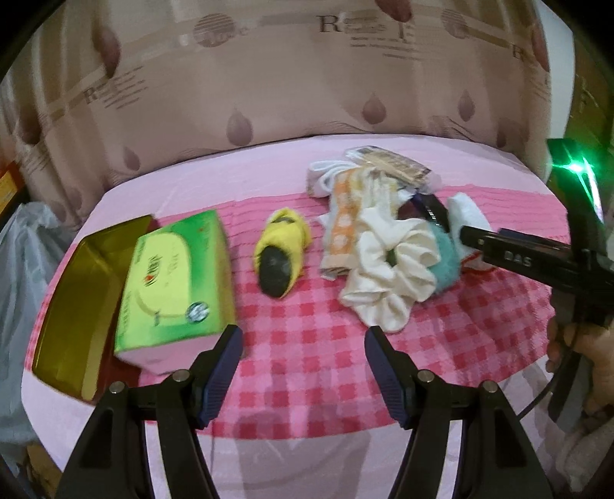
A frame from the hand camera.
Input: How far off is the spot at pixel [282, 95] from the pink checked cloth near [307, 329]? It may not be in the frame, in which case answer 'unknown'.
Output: roughly 16.6 inches
